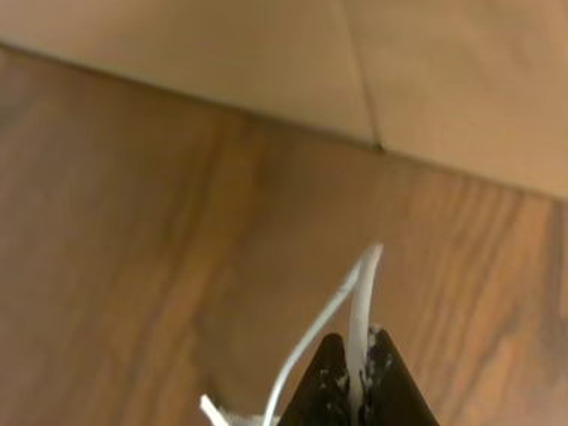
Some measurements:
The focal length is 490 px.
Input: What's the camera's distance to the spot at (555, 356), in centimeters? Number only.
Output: 26.4
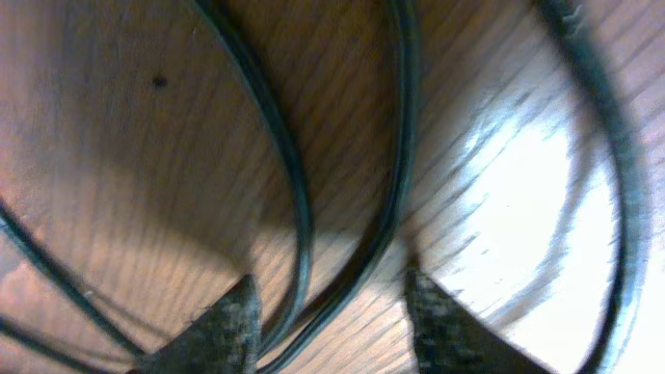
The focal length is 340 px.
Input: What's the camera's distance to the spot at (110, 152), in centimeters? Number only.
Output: 8.7
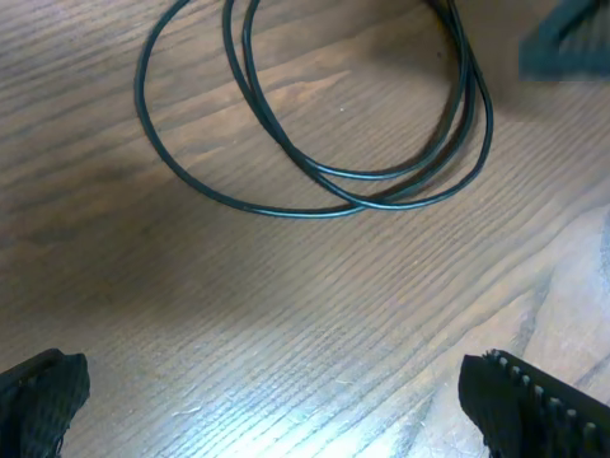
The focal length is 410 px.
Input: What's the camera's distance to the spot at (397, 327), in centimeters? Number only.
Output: 23.6
